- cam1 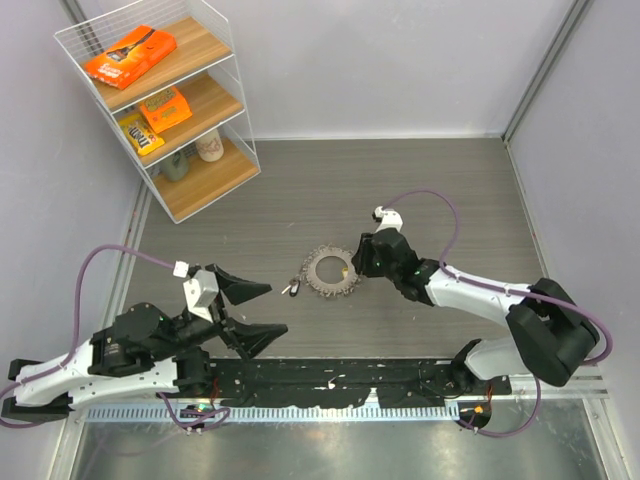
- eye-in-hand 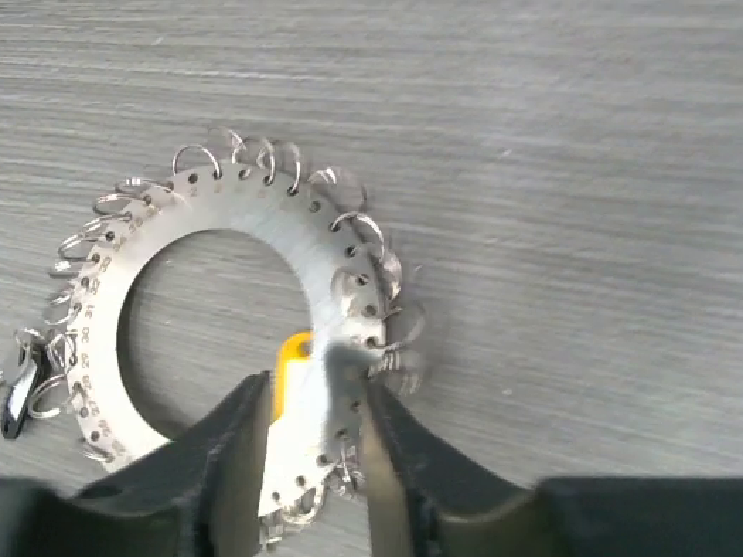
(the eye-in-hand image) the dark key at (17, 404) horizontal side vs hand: left
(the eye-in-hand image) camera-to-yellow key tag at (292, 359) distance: 21 centimeters
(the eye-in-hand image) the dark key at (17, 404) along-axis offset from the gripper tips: 5 centimeters
